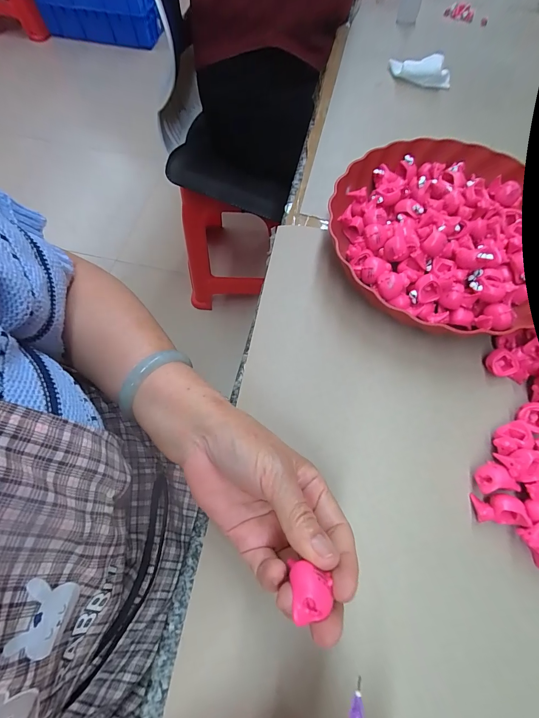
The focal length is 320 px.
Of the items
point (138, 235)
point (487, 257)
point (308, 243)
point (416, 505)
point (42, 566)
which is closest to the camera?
point (42, 566)

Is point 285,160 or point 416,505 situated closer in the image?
point 416,505

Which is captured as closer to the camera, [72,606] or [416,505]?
[72,606]

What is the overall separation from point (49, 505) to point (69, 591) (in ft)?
0.177

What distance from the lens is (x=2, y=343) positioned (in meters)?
0.174

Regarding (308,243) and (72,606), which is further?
(308,243)

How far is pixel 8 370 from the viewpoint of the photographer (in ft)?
0.581

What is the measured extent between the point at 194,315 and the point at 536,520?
1.187m

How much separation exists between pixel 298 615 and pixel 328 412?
6.29 inches

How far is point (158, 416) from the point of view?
0.231 m

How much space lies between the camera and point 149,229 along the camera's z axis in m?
1.763

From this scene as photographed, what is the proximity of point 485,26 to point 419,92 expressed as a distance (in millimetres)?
269

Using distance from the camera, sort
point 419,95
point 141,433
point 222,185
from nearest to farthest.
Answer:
point 141,433, point 419,95, point 222,185

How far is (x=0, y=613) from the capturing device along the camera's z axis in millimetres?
145

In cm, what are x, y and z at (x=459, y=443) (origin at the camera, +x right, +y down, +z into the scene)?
(16.5, 7.3, 27.8)

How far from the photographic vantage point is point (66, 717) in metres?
0.249

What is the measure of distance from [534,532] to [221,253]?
5.061ft

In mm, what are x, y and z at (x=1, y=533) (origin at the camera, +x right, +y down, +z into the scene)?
(-128, 83, 153)

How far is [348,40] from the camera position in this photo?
54.2 cm

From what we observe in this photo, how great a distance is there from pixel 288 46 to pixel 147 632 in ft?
2.870

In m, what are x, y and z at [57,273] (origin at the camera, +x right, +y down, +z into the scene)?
(-0.159, -0.064, 0.240)

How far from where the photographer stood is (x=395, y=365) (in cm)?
30.7

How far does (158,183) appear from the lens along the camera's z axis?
5.074 ft
